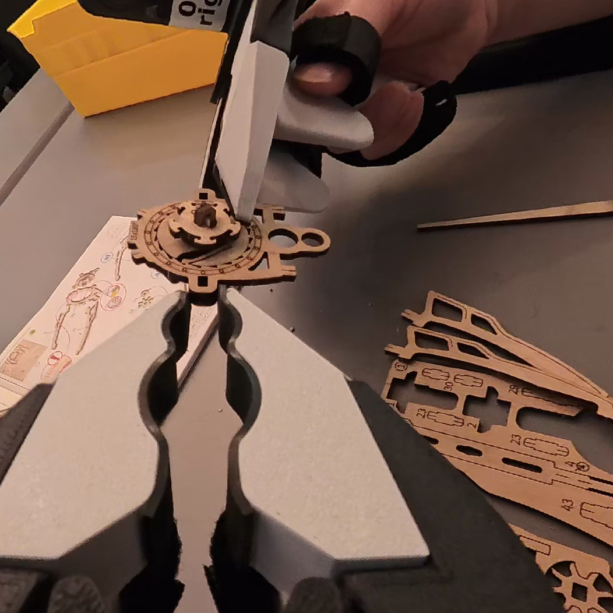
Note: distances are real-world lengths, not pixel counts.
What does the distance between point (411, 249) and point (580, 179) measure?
7.9 cm

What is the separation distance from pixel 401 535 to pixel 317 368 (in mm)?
39

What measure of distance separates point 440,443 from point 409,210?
0.133 m

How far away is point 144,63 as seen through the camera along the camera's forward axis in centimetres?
42.9

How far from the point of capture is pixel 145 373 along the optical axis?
9.2 centimetres

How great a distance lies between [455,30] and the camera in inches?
9.65

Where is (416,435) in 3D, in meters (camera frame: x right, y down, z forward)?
(0.018, 0.023, 0.088)

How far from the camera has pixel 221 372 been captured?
0.229 metres

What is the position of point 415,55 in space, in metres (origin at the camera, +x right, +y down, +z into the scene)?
(0.047, -0.118, 0.248)

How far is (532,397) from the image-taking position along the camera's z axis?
18.8 cm

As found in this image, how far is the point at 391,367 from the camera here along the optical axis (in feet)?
0.679

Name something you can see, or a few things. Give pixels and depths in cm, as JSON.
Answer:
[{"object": "thin wooden stick", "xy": [556, 215], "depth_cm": 24.0}, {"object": "round wooden gear assembly", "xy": [208, 245], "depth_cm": 14.4}]

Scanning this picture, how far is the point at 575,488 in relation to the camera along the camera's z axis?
0.545 feet

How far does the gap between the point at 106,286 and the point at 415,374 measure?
0.661ft

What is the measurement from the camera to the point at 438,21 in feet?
0.769
